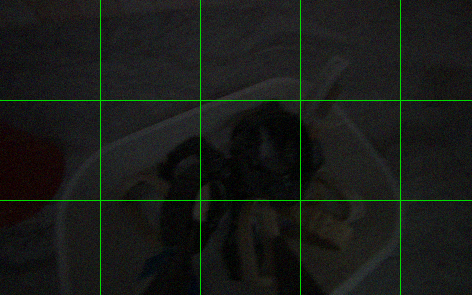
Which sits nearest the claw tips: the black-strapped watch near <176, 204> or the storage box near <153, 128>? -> The black-strapped watch.
